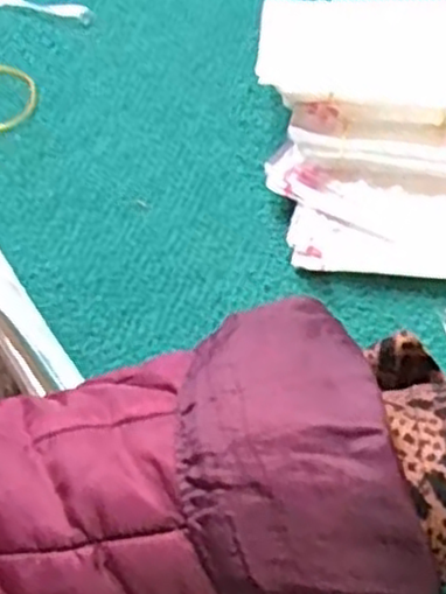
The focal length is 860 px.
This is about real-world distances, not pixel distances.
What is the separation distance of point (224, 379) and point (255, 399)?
1.3 centimetres

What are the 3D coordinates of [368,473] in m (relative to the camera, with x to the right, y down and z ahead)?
(0.037, 0.045, 0.217)

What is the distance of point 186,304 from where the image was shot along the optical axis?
1.190 feet

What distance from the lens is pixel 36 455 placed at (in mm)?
261

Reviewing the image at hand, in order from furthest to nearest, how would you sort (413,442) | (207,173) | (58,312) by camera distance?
(207,173) → (58,312) → (413,442)

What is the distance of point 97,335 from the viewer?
353 millimetres

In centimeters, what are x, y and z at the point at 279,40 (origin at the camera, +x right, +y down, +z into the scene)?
(2.5, -11.2, 39.1)

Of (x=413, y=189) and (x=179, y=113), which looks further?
(x=179, y=113)

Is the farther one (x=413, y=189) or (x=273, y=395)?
(x=413, y=189)

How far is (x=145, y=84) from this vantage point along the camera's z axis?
435 mm

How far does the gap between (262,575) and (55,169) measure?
0.245m

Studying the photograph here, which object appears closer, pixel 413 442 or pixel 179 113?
pixel 413 442

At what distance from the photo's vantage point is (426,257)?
1.171ft

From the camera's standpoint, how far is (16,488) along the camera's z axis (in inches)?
10.02

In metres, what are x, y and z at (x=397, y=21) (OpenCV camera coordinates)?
(0.082, -0.129, 0.415)

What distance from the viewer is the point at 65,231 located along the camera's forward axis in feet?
1.271

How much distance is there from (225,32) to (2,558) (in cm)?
30.2

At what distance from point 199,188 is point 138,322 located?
76mm

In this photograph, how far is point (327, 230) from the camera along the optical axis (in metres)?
0.368

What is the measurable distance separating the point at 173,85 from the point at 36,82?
0.067 metres

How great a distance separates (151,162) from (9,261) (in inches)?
3.17

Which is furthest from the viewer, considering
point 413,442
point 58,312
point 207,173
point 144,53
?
point 144,53

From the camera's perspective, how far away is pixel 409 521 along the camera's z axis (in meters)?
0.214
